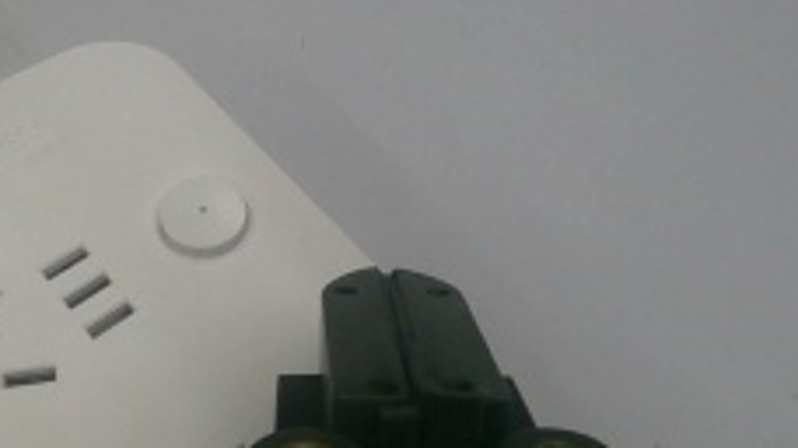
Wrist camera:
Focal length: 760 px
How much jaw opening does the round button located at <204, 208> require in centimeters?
1.4 centimetres
